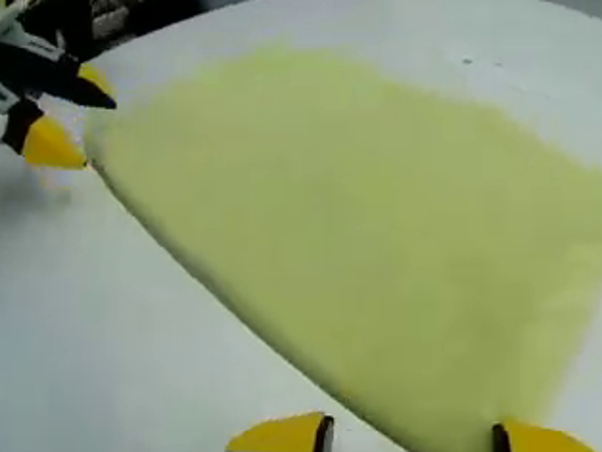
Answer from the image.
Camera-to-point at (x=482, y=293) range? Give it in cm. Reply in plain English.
The camera depth at the point at (x=482, y=293) is 15.7 centimetres.
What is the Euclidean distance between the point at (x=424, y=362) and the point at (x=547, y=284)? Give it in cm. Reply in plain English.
Measured in 3D, the distance from the point at (x=424, y=362) to the point at (x=547, y=284) is 7.2 centimetres.
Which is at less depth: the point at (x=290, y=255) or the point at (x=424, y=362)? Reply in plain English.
Of the two, the point at (x=290, y=255) and the point at (x=424, y=362), the one nearest the camera is the point at (x=424, y=362).
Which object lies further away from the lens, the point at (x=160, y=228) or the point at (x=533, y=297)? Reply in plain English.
In this photo, of the point at (x=160, y=228) and the point at (x=533, y=297), the more distant one is the point at (x=160, y=228).
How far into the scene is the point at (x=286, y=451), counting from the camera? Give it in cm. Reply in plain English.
The z-distance from the camera to the point at (x=286, y=451) is 9.0 centimetres.
